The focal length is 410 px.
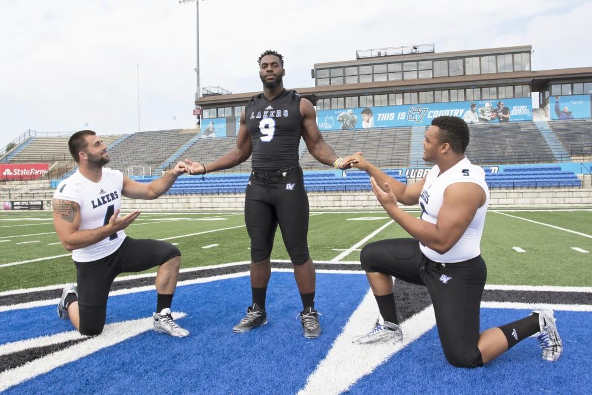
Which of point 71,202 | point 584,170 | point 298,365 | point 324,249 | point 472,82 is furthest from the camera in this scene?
point 472,82

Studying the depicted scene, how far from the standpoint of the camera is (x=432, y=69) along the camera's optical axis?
114 ft

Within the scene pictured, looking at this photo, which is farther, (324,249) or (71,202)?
(324,249)

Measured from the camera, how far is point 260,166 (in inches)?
139

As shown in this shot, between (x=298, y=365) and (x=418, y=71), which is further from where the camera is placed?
(x=418, y=71)

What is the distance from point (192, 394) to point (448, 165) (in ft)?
7.01

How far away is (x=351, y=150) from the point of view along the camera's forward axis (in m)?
32.7

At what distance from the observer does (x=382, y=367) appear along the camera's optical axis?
2.56 meters

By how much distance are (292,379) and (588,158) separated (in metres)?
32.1

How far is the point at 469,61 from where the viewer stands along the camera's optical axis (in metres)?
34.2

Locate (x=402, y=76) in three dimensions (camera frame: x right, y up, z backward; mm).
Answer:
(9133, 10380, -35562)

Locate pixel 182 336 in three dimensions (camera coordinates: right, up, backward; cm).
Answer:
(-87, -105, -315)

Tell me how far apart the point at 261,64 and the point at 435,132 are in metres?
1.59

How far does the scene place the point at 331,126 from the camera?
36.3 metres

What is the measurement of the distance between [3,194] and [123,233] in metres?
34.6

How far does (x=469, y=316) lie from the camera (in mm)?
2582

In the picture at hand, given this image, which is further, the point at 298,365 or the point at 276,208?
the point at 276,208

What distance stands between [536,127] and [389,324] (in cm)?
3521

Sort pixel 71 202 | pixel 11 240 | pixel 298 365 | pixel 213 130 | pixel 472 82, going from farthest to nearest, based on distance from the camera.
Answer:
1. pixel 213 130
2. pixel 472 82
3. pixel 11 240
4. pixel 71 202
5. pixel 298 365

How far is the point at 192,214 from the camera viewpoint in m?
20.6

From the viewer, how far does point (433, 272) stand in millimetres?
2787

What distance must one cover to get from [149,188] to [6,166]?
4062cm

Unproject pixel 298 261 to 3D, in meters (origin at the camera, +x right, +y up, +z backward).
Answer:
(0.02, -0.54, -3.47)
